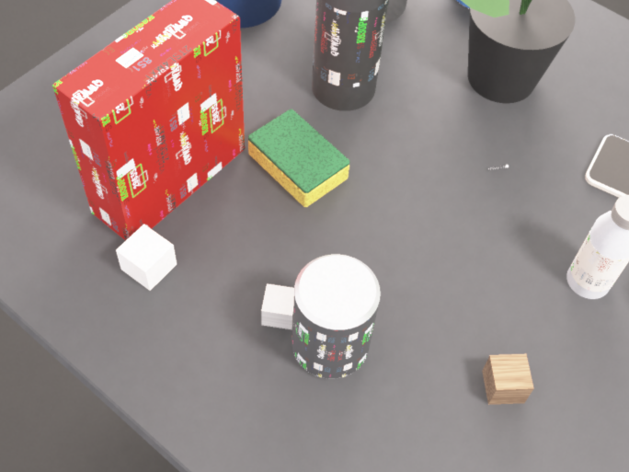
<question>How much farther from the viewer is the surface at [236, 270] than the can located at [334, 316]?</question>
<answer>Approximately 14.7 cm.</answer>
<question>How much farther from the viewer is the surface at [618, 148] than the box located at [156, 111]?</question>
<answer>Approximately 19.4 cm.</answer>
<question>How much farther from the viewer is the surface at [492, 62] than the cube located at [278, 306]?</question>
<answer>Approximately 13.4 cm.</answer>
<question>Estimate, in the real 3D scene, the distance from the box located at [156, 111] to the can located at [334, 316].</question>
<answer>Approximately 24.6 cm.</answer>
